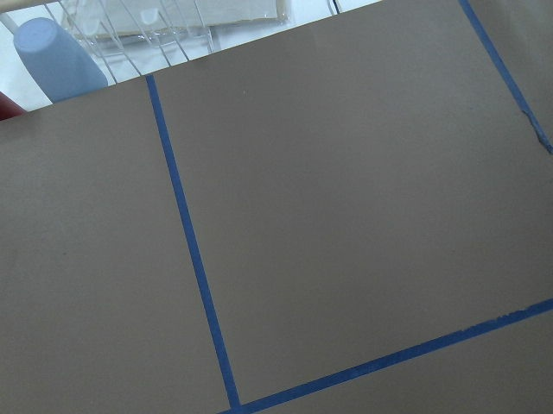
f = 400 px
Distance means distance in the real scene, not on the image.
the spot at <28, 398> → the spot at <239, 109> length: 0.380 m
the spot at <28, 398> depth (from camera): 0.403 m
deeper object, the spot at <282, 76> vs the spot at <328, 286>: The spot at <282, 76>
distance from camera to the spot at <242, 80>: 0.490 m
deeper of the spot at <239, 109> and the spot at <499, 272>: The spot at <239, 109>
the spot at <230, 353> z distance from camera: 0.404 m
